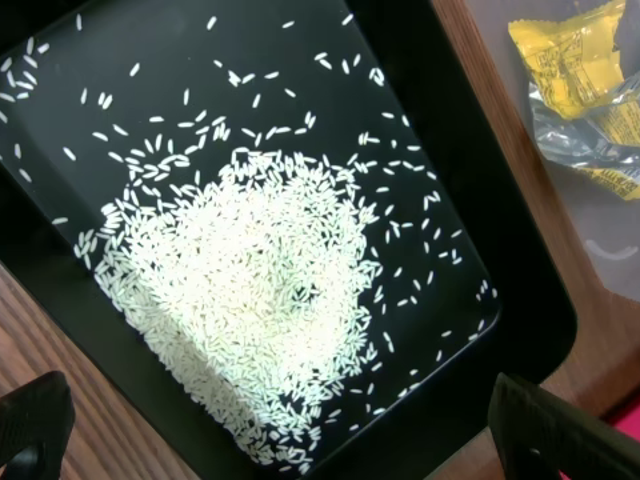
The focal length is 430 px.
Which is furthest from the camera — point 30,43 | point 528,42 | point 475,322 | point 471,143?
point 475,322

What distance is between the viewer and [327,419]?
0.768 feet

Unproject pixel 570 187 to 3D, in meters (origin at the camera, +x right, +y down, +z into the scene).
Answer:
(0.137, -0.029, 0.249)

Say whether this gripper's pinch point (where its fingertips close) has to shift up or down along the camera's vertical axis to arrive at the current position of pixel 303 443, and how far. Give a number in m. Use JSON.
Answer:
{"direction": "down", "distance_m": 0.076}

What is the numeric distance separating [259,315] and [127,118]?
10.8cm

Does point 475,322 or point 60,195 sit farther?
point 475,322

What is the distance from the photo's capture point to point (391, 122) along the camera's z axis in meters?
0.22

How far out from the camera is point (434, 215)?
9.20 inches

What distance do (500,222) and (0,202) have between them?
22.3 centimetres

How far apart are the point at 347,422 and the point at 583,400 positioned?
0.554 ft

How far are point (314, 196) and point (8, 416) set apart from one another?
15.8cm

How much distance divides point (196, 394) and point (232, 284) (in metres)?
0.06

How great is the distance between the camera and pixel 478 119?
0.624ft

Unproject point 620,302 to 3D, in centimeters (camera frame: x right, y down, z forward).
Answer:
(19.3, 4.0, 29.3)

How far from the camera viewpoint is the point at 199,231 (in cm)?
19.5

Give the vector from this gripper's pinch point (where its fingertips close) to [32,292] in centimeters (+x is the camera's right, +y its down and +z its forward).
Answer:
(-9.1, -1.6, 4.7)

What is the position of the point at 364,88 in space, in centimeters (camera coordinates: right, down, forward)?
(2.1, -7.3, 21.0)

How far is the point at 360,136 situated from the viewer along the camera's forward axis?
21.3cm

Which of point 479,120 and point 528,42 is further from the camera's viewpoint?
point 528,42

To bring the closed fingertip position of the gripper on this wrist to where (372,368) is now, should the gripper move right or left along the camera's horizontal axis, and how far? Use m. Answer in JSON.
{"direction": "right", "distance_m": 0.037}

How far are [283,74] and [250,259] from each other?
87 millimetres

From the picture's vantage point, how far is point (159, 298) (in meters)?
0.19

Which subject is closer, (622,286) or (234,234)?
(234,234)

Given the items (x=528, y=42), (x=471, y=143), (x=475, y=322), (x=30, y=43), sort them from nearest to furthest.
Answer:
1. (x=30, y=43)
2. (x=471, y=143)
3. (x=528, y=42)
4. (x=475, y=322)

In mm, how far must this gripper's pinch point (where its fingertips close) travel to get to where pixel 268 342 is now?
122

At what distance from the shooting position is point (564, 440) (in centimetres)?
7.4

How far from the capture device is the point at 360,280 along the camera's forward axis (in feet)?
0.74
